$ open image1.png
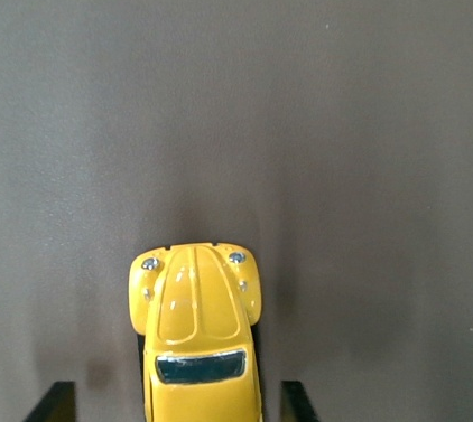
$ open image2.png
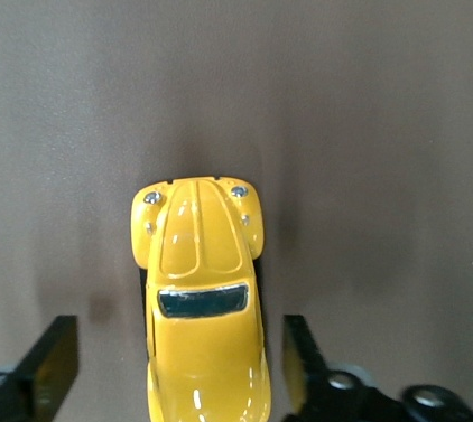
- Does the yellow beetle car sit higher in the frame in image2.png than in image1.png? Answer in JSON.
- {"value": "yes"}
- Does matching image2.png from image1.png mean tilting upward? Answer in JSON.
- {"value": "no"}
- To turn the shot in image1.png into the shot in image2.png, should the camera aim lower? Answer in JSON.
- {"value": "yes"}
